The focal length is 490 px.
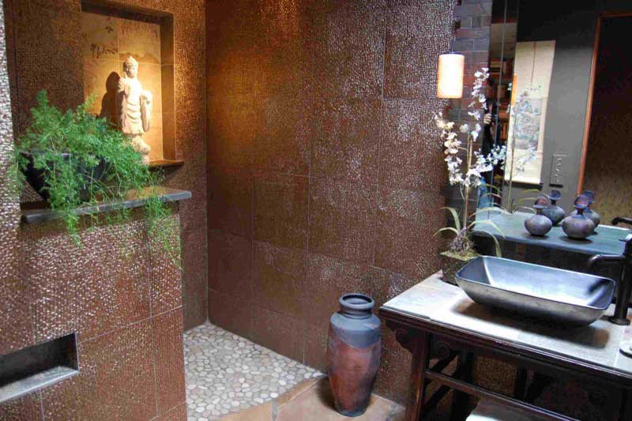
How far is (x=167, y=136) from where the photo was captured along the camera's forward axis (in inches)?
139

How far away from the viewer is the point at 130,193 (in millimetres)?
2010

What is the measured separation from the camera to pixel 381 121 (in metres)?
2.81

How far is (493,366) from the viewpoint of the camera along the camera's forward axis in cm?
255

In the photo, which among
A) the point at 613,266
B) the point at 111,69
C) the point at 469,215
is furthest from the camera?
the point at 111,69

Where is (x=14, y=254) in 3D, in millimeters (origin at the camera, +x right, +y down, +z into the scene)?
(-1017, 149, 1661)

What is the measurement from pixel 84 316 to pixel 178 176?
1.80 metres

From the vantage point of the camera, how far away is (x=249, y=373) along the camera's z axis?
10.7ft

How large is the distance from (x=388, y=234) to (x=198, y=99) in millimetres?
1775

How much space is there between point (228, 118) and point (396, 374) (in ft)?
6.79

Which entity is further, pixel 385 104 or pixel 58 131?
pixel 385 104

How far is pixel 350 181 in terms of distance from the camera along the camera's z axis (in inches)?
117

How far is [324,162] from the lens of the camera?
3.08m

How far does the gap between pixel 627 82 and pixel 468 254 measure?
992 millimetres

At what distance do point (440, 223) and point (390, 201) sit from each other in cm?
32

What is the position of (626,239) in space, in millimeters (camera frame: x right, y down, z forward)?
(1200, 113, 1900)

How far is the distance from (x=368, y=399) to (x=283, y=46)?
223 centimetres

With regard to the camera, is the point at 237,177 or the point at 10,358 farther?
the point at 237,177

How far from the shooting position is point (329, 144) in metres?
3.04

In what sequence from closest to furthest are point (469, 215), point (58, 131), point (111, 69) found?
point (58, 131) < point (469, 215) < point (111, 69)

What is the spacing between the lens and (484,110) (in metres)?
2.41

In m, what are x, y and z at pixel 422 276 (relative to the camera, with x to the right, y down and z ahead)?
(0.60, 0.37, 2.76)

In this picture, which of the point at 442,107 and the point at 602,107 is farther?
the point at 442,107
